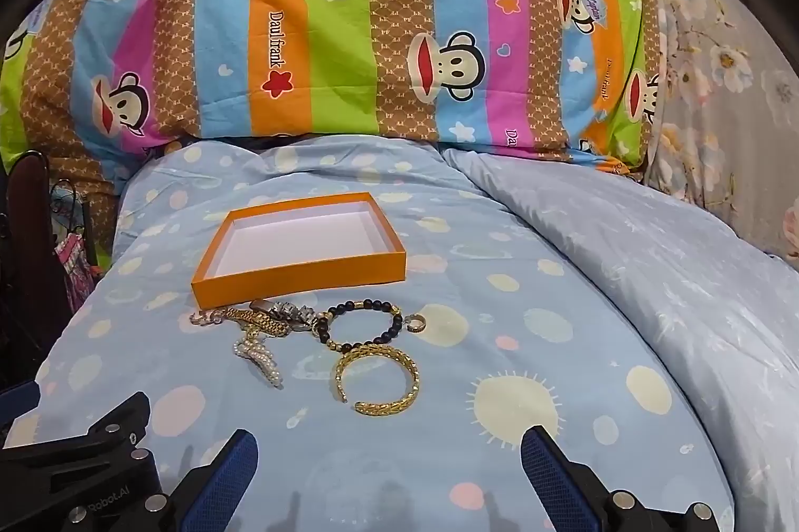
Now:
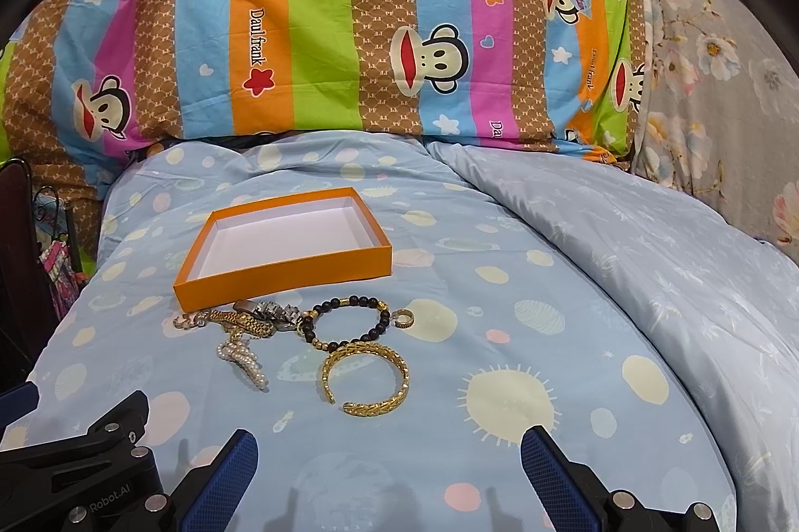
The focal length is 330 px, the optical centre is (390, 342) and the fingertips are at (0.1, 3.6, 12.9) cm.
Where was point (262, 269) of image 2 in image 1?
[279, 270]
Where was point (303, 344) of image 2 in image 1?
[318, 344]
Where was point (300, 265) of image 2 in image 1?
[317, 267]
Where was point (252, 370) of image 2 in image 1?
[268, 367]
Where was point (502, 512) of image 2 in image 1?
[500, 516]
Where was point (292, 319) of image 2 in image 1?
[307, 319]
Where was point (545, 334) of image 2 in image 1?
[553, 342]
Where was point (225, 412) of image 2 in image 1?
[240, 407]
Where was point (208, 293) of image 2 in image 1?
[225, 291]
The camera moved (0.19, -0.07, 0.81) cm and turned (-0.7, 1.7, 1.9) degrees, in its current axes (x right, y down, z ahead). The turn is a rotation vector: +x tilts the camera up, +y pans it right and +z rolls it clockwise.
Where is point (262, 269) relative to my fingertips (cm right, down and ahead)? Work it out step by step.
Match in image 1: (279, 270)
Lens distortion: small
Corrected for the turn = (279, 270) rotated by (0.7, -1.7, -1.9) degrees = (265, 269)
Disparity in x = 265 - 262 = 3 px, too small to triangulate
Estimated depth ~ 27.1 cm
Right of the camera ~ -11.3 cm
Down from the camera ~ -6.5 cm
Offset = (right, down, depth) - fingertips = (-11.3, -6.5, 27.1) - (0.1, 3.6, 12.9) = (-11.4, -10.1, 14.2) cm
Would closing now pinch that exact spot? no
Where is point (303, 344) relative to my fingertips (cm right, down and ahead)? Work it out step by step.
Match in image 1: (318, 344)
Lens distortion: small
Corrected for the turn = (318, 344) rotated by (0.7, -1.7, -1.9) degrees = (308, 343)
Disparity in x = 308 - 303 = 5 px, too small to triangulate
Estimated depth ~ 24.2 cm
Right of the camera = (x - centre x) * depth / focal length = (303 - 390) * 24.2 / 330 = -6.4 cm
Down from the camera = (y - centre y) * depth / focal length = (344 - 342) * 24.2 / 330 = 0.1 cm
Offset = (right, down, depth) - fingertips = (-6.4, 0.1, 24.2) - (0.1, 3.6, 12.9) = (-6.5, -3.5, 11.3) cm
Would closing now pinch that exact spot? no
